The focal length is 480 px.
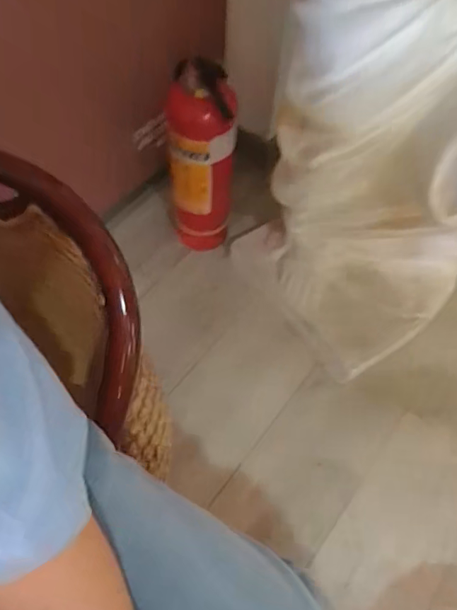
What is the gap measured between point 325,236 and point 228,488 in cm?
51.5

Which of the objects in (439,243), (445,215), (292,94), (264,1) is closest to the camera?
(264,1)

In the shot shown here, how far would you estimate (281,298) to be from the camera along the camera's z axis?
100.7 centimetres

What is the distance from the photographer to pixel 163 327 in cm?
109.1

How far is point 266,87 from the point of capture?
0.802m

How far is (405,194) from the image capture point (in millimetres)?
792

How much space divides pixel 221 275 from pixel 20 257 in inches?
21.21

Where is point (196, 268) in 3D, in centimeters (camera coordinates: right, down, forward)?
(-7.3, -8.3, 108.4)

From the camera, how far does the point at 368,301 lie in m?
0.971

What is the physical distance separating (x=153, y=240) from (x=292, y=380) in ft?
1.471

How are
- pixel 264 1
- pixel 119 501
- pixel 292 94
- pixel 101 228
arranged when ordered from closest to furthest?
1. pixel 119 501
2. pixel 101 228
3. pixel 264 1
4. pixel 292 94

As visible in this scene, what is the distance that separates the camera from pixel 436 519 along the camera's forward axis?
2.908 ft

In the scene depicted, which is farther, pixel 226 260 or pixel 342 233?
pixel 226 260

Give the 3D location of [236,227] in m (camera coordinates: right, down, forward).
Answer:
(0.019, -0.184, 1.130)

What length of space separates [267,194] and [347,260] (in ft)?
0.732

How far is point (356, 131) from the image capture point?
656mm

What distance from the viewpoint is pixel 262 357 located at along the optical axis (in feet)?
3.349

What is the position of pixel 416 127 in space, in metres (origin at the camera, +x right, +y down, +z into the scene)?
(0.256, -0.242, 0.648)

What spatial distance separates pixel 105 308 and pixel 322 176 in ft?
1.421

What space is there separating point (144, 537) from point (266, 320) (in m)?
0.667

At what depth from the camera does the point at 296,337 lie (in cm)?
100.1

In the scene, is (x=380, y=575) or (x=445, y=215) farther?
(x=380, y=575)
